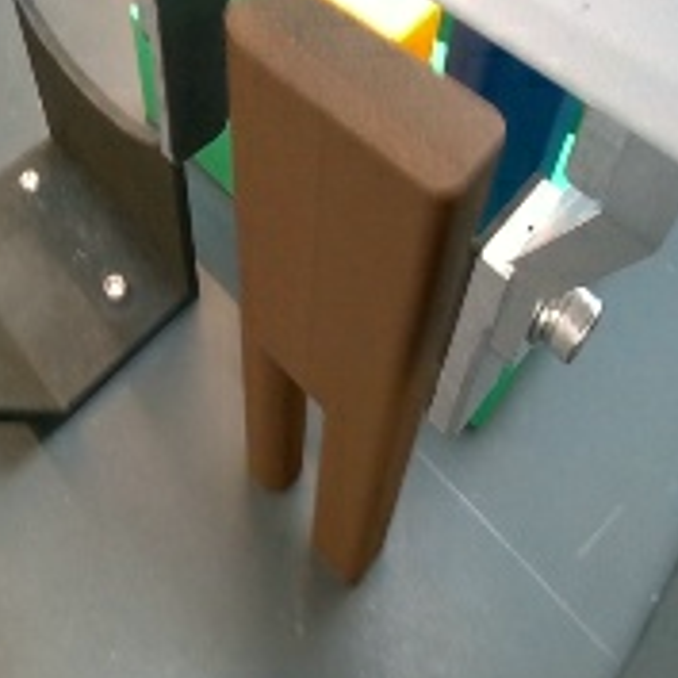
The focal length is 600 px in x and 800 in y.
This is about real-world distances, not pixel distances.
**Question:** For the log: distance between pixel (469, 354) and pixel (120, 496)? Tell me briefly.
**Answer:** Looks like 169 millimeters.

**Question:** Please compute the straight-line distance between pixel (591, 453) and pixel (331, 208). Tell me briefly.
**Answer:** Roughly 184 millimeters in a straight line.

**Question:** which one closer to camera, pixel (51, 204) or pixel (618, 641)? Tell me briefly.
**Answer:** Pixel (618, 641) is nearer.

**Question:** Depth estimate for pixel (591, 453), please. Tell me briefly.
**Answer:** Looks like 268 millimeters.

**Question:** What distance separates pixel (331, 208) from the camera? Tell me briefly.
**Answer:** 132 millimeters or so.

